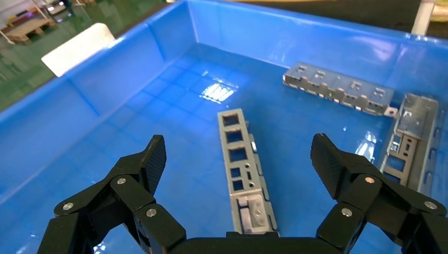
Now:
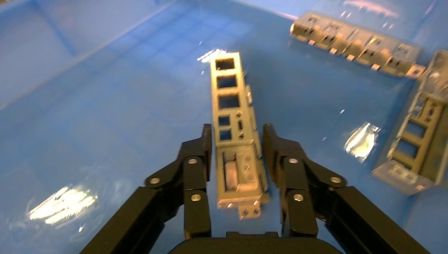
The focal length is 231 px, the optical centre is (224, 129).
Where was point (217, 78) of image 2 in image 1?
[226, 133]
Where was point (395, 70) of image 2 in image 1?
[374, 111]
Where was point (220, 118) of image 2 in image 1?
[231, 170]
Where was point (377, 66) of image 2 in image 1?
[359, 108]
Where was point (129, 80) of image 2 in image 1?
[148, 134]
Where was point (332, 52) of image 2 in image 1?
[320, 96]
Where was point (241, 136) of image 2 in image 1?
[251, 185]
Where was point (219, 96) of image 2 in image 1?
[229, 150]
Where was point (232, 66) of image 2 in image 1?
[237, 122]
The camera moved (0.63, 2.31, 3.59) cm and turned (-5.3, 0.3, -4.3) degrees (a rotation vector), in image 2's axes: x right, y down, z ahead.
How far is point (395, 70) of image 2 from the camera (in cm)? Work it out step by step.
Match in image 1: (374, 111)
Lens distortion: small
Corrected for the turn = (374, 111) rotated by (5.3, -0.3, 4.3) degrees = (375, 101)
Shift in y = 101 - 70 = 31 px
Pixels from centre = 101 - 129 = -28 px
Depth = (focal length · move down - pixels from centre · move ahead) / shift = (231 · 2.31 - (-28) · 3.59) / 31 = (533.61 - (-100.52)) / 31 = 634.13 / 31 = 20.5 cm
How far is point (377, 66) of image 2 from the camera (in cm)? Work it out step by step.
Match in image 1: (359, 108)
Lens distortion: small
Corrected for the turn = (359, 108) rotated by (5.3, -0.3, 4.3) degrees = (361, 97)
Shift in y = 97 - 66 = 31 px
Pixels from centre = 97 - 129 = -32 px
Depth = (focal length · move down - pixels from centre · move ahead) / shift = (231 · 2.31 - (-32) · 3.59) / 31 = (533.61 - (-114.88)) / 31 = 648.49 / 31 = 20.9 cm
